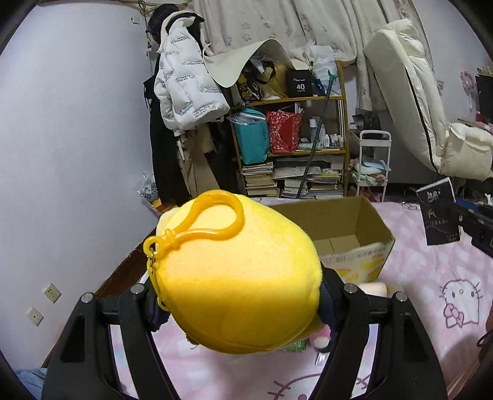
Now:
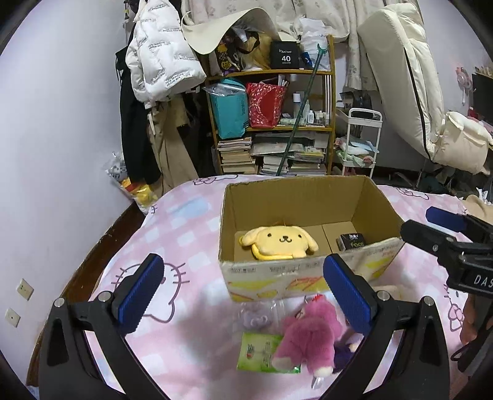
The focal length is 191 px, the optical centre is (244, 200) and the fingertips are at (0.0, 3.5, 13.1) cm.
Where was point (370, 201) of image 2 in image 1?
[366, 217]
